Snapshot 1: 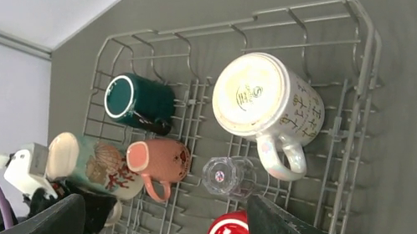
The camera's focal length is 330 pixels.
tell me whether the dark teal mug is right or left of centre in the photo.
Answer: left
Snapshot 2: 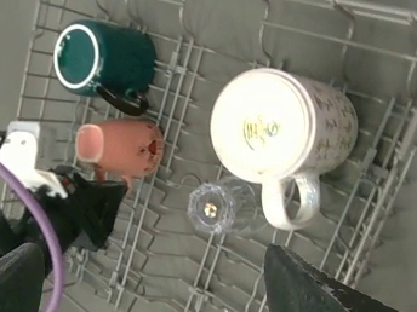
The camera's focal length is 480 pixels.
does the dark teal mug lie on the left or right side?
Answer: left
